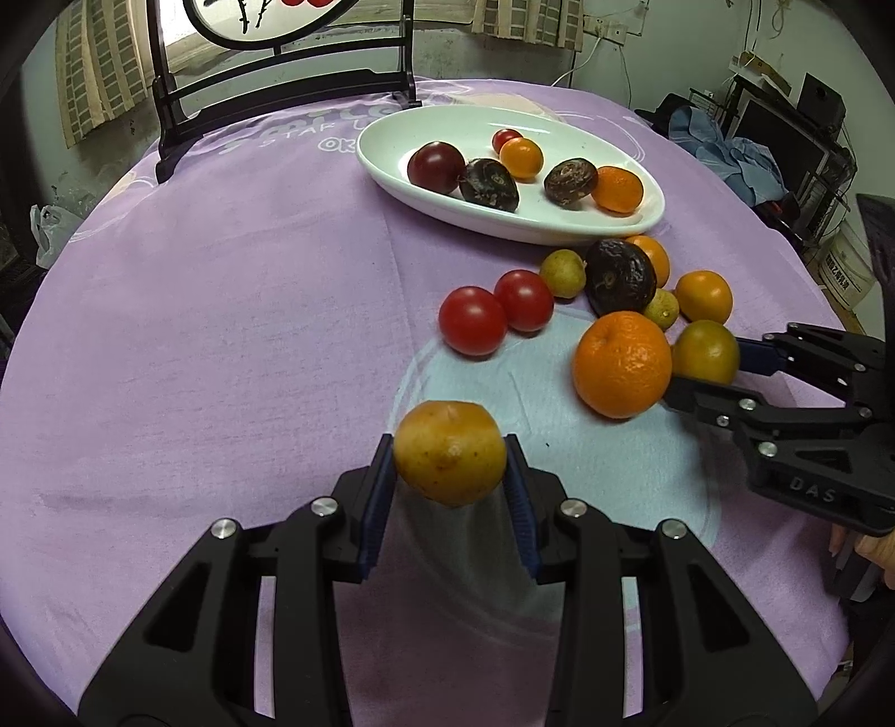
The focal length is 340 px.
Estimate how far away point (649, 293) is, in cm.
15.0
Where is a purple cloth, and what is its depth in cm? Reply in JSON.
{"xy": [224, 336], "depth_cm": 15.3}
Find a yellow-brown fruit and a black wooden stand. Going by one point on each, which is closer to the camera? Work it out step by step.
Yellow-brown fruit: at (451, 459), depth ≈ 9.3 cm
Black wooden stand: at (269, 90), depth ≈ 31.0 cm
Compare the depths: 9.3 < 31.0
Answer: yellow-brown fruit
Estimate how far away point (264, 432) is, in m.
0.128
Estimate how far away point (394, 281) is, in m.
0.179
